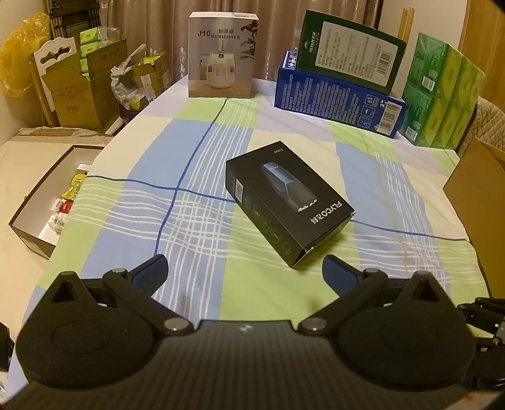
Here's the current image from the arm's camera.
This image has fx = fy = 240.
how wide would u say the cardboard box @ (297, 211) is
approx. 87 millimeters

Between the cardboard box @ (297, 211) and the humidifier box @ (221, 43), which is at greater depth?
the humidifier box

Between the cardboard box @ (297, 211) and the blue box @ (300, 91), what's the distance?
approx. 309 millimeters

Need depth of the blue box @ (300, 91) from the camera.
approx. 421 millimeters

